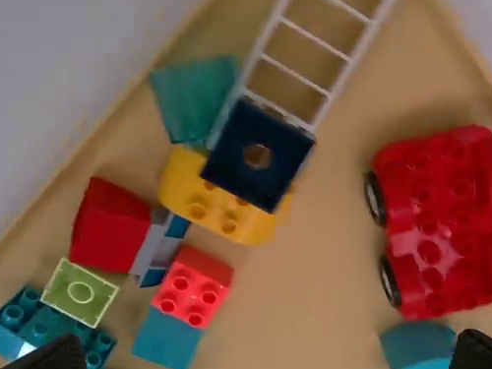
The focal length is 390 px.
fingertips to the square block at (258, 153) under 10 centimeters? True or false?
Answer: true
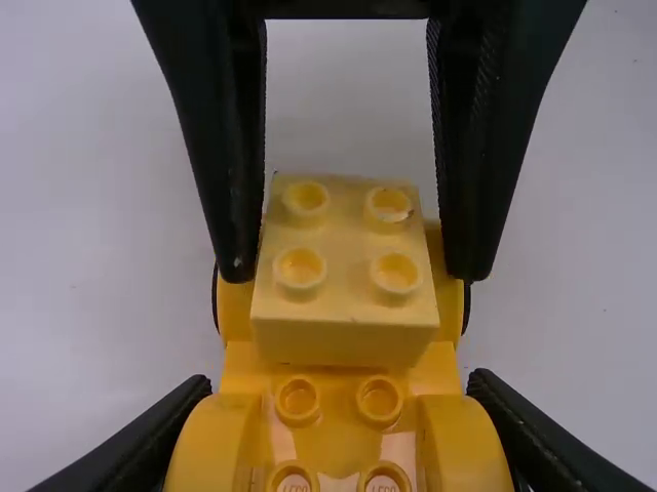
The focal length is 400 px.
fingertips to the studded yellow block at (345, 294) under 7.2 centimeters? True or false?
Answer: true
